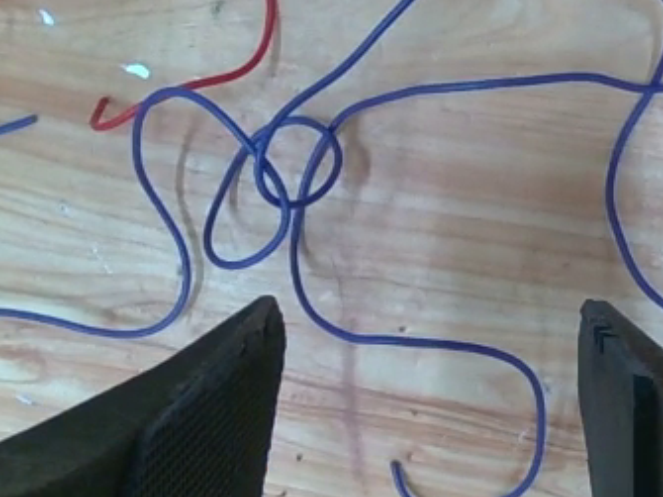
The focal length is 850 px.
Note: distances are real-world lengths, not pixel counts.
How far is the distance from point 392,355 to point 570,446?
50mm

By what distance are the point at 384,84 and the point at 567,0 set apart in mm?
47

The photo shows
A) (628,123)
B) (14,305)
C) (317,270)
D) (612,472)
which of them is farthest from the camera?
(14,305)

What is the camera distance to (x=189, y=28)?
0.693ft

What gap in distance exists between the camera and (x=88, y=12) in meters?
0.217

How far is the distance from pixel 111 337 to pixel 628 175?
0.137 m

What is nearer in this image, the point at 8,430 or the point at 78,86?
the point at 78,86

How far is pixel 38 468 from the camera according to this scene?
3.22 inches

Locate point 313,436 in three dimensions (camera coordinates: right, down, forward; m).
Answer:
(-0.004, 0.048, 0.223)

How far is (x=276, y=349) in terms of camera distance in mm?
146

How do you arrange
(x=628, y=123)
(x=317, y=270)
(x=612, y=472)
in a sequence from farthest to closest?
(x=317, y=270)
(x=628, y=123)
(x=612, y=472)

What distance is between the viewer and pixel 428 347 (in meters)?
0.211

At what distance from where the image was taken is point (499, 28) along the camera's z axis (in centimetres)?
19.3

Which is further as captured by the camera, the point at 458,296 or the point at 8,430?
the point at 8,430

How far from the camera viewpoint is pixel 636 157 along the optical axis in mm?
190

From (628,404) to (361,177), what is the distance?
0.116m

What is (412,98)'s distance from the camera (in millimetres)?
201

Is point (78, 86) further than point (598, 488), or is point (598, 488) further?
point (78, 86)

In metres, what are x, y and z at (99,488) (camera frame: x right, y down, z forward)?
(-0.020, 0.021, 0.079)

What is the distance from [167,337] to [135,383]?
12.0cm

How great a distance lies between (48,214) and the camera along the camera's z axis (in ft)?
0.753

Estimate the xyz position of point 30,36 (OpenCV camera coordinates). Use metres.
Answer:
(-0.073, -0.053, 0.222)

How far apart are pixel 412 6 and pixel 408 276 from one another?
0.064m
